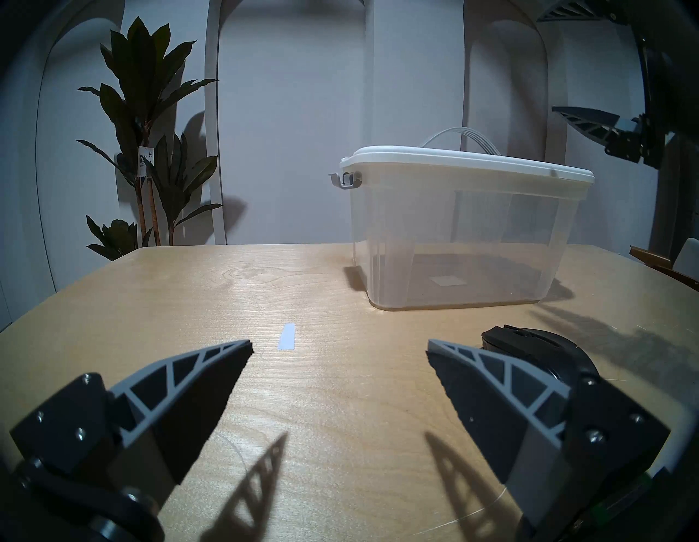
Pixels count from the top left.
In this picture, how far from the camera is the spot at pixel (548, 362)? [centimeters]
16 cm.

how far is it the spot at pixel (370, 514) to the lidded storage container seen at (459, 234)
[centimeters]
25 cm.

How far away does the spot at pixel (370, 514) sit from the point where this was shot? [centimeters]
11 cm.

From this vantage point, how far off is the spot at pixel (425, 524)? [centimeters]
10 cm.

In this picture, how far from the camera is the spot at pixel (137, 302)? [centimeters]
30 cm.

